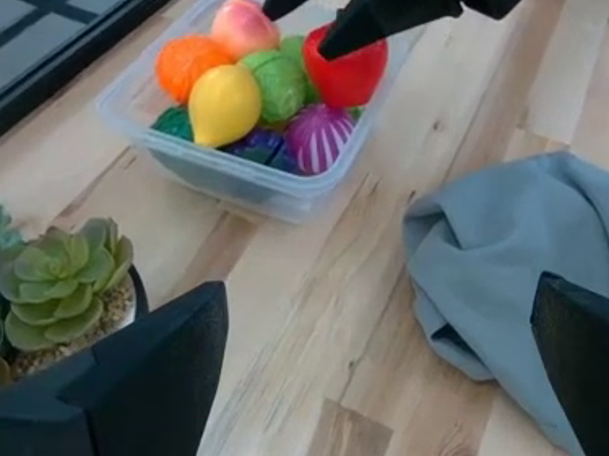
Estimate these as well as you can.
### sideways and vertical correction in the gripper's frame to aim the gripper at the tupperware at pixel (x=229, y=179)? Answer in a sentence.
Move the gripper 0.069 m to the left and 0.035 m down.

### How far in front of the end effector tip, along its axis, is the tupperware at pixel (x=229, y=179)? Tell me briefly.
Approximately 0.204 m.

